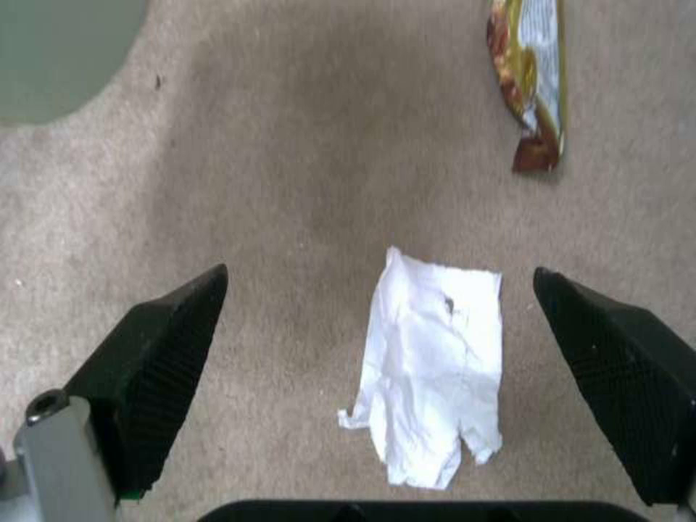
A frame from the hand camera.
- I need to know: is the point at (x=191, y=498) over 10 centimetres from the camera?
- Yep
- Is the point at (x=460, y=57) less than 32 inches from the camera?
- Yep
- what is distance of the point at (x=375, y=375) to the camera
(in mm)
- 263 millimetres
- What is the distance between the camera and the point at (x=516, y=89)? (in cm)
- 28.2 centimetres
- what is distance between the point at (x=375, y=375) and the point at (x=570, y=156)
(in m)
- 0.199 metres
